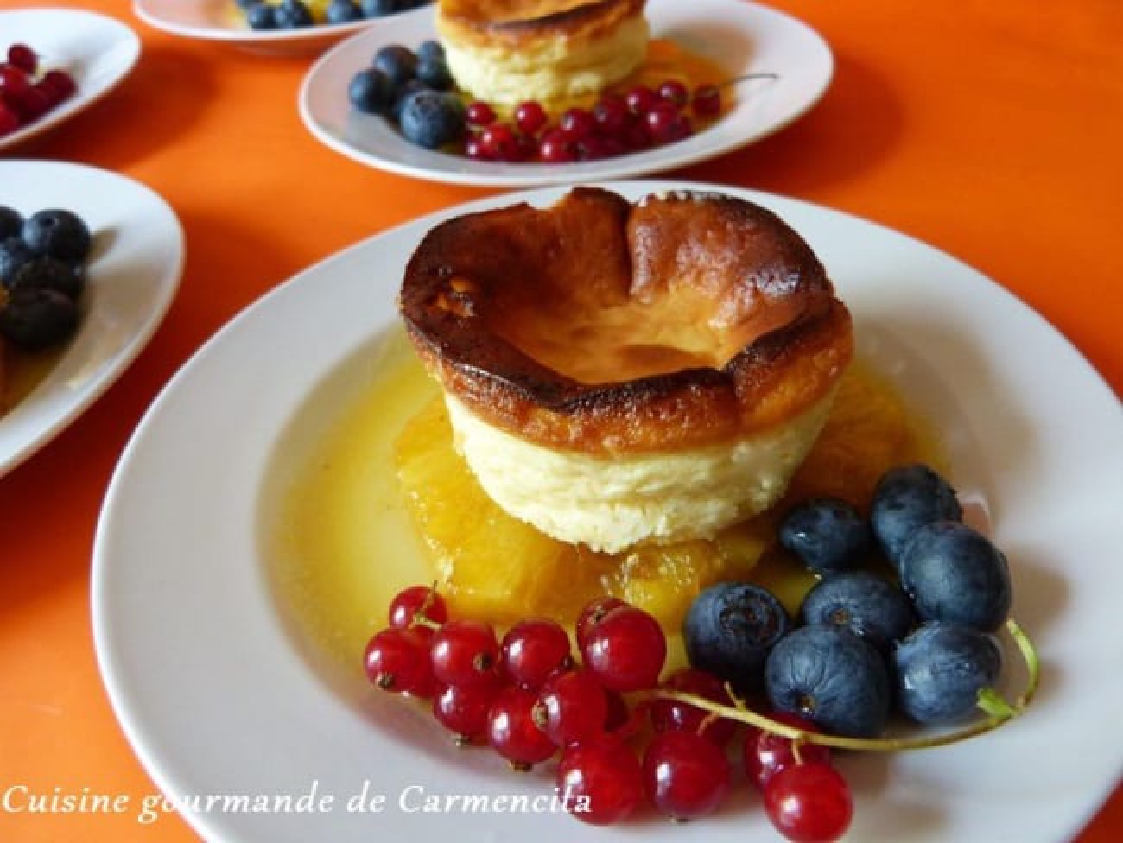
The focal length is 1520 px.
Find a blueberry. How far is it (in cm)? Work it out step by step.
Pixel: (830, 681)
Opposite edges: (773, 650), (888, 710)
Apparent size = √((888 − 773)² + (710 − 650)²) = 130 px
Real size ≈ 1.8 cm
Depth = focal length × real size ÷ apparent size = 1520 × 1.8 ÷ 130 = 21.0 cm
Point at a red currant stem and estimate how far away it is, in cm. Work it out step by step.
Pixel: (880, 743)
Opposite edges: (659, 698), (1032, 698)
Apparent size = 1032 − 659 = 373 px
Real size ≈ 5.0 cm
Depth = focal length × real size ÷ apparent size = 1520 × 5.0 ÷ 373 = 20.4 cm
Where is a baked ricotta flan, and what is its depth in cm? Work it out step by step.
Pixel: (628, 360)
Opposite edges: (406, 325), (835, 387)
Apparent size = √((835 − 406)² + (387 − 325)²) = 433 px
Real size ≈ 7.1 cm
Depth = focal length × real size ÷ apparent size = 1520 × 7.1 ÷ 433 = 24.9 cm
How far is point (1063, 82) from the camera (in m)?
0.375
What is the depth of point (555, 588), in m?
0.248
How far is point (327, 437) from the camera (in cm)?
27.8
